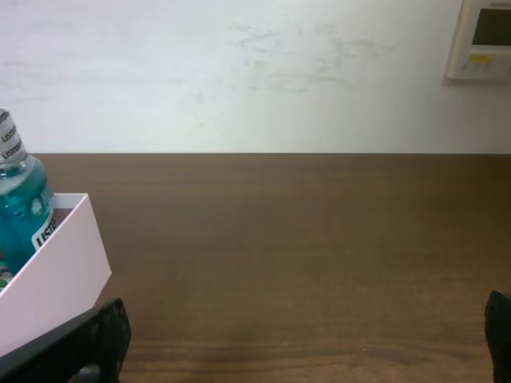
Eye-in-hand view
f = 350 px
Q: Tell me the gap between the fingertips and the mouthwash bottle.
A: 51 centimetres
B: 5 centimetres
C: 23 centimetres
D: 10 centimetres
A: C
